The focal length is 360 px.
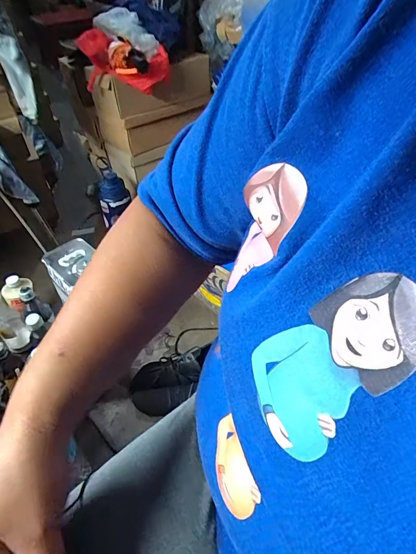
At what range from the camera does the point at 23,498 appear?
21.2 centimetres

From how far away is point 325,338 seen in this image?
0.15m

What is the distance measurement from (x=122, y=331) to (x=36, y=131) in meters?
1.50

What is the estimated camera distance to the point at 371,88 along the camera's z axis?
5.73 inches

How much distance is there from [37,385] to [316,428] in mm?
180

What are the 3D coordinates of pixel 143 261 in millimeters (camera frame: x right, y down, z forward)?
(-49, -12, 270)

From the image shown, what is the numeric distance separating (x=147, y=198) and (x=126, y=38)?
2.736ft

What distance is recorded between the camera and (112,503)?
28.4cm

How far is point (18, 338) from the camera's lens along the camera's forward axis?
2.890ft

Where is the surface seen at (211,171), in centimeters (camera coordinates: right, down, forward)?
(0.2, -6.8, 22.8)

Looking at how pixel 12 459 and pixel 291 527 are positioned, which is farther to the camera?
pixel 12 459

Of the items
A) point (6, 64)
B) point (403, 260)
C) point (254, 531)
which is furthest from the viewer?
point (6, 64)

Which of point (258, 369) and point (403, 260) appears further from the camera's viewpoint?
point (258, 369)

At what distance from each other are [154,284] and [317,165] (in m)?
0.16

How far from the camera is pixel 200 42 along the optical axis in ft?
3.42

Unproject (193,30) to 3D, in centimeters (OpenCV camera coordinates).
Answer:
(-4.0, -70.2, 100.8)

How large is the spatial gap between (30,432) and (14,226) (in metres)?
1.20

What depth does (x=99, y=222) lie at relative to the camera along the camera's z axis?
1.28 metres

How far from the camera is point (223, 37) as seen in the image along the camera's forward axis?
102.9 cm

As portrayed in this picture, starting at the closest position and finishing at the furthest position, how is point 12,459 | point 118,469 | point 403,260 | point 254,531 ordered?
point 403,260 < point 254,531 < point 12,459 < point 118,469

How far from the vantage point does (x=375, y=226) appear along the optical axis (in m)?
0.14

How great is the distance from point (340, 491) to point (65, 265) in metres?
0.79

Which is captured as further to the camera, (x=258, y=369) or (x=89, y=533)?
(x=89, y=533)
